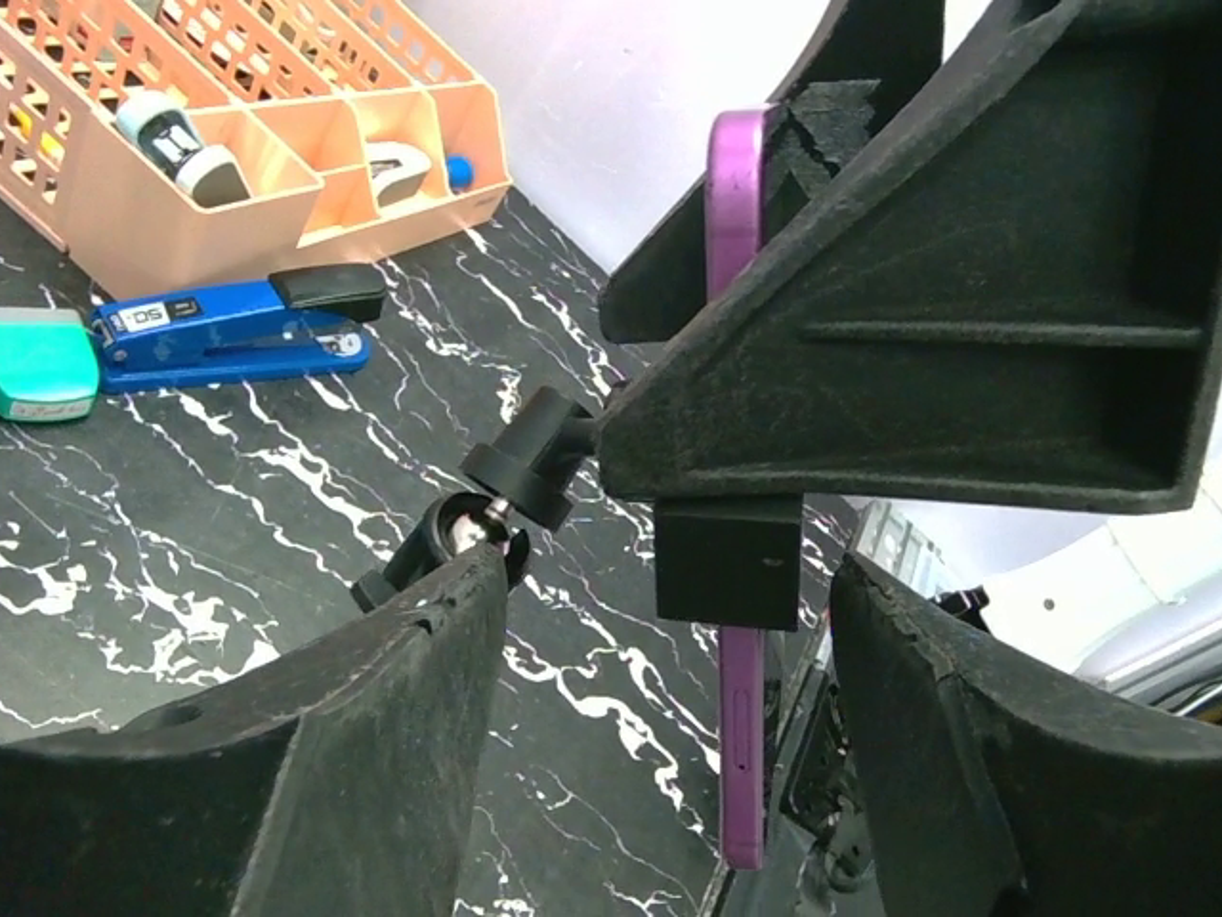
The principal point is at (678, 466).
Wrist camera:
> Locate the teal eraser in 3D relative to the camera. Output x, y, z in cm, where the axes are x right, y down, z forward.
(-28.8, -5.3, 36.4)
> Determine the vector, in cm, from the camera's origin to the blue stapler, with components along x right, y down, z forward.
(-22.0, -7.2, 43.4)
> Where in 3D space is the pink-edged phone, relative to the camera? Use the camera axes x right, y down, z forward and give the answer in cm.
(0.8, -3.3, 11.3)
